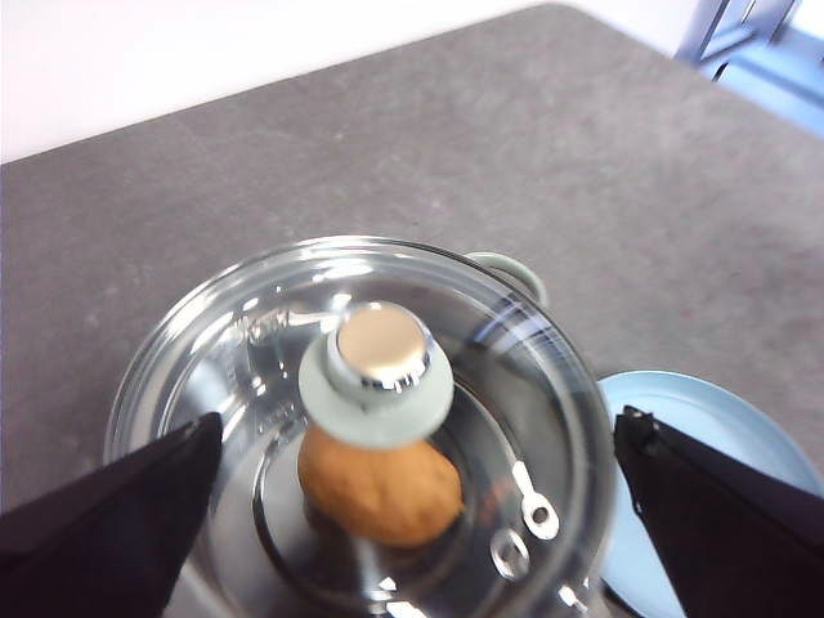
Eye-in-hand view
Depth-wise, along the approach, the lid at pixel (x=522, y=431) lies in front of the fingers by 18.3 centimetres.
Laterally, the light blue plate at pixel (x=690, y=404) lies away from the gripper tips by 21.7 centimetres right.
To be in line with the lid at pixel (x=522, y=431), the fingertips should slide 5.9 centimetres right.
In my own camera frame, to point at the lid at pixel (x=522, y=431) I have to go down.
The left/right gap between the gripper fingers and the orange-brown potato measures 1.3 centimetres left.
Depth-wise, along the approach, the light blue plate lies in front of the fingers by 30.3 centimetres.
The approach-axis offset between the TCP and the orange-brown potato is 13.6 centimetres.
